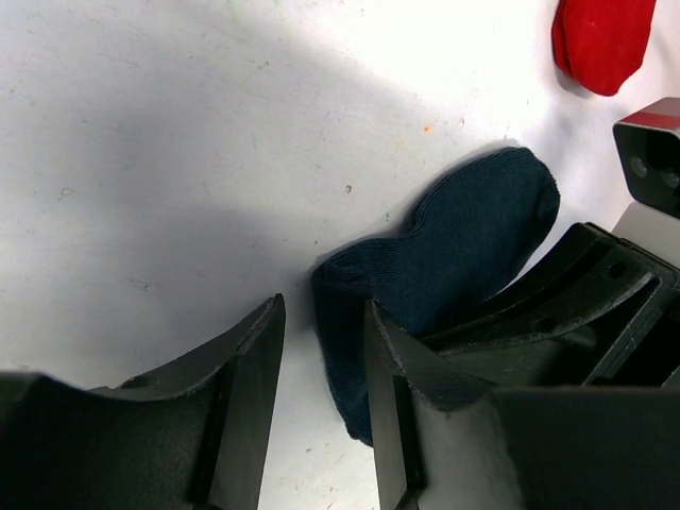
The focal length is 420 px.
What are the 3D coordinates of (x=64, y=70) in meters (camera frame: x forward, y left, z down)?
(0.091, 0.061, -0.041)

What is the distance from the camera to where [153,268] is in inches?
4.73

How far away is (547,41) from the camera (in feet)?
0.635

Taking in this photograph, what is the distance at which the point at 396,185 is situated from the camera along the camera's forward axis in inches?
6.62

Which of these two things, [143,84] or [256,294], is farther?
[256,294]

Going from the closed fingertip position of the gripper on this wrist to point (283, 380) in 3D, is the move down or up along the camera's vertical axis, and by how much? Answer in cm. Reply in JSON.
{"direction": "down", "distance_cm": 3.3}

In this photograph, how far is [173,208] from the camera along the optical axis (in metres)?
0.117

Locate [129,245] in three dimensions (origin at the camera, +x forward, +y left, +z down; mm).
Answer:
(114, 58, -3)

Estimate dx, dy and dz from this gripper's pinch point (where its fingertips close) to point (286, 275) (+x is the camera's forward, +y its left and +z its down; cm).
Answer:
(0.1, 1.3, -1.1)

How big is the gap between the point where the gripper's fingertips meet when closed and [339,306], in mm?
14

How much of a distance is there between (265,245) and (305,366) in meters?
0.061

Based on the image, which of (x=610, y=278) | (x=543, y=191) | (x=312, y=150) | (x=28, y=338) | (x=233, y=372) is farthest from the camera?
(x=543, y=191)

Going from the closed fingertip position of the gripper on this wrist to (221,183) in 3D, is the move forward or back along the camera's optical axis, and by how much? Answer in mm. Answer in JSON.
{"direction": "back", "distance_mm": 26}

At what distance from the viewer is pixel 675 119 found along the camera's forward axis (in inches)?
6.22

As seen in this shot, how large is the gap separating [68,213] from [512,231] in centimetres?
19.3

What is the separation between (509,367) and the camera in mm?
178

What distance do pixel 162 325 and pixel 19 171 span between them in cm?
5.7

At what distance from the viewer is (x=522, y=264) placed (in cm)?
23.2

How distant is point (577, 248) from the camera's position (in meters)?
0.181

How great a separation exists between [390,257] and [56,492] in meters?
0.143

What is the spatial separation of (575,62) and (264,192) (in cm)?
16.8

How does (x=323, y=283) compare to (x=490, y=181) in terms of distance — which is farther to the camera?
(x=490, y=181)

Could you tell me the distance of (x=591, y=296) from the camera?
0.525 ft

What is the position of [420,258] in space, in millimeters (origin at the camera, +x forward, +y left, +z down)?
(183, -36, 0)

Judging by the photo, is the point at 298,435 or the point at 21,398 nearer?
the point at 21,398

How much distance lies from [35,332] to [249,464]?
0.066 meters

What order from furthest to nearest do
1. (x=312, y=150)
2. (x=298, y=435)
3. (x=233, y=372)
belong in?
(x=298, y=435)
(x=312, y=150)
(x=233, y=372)
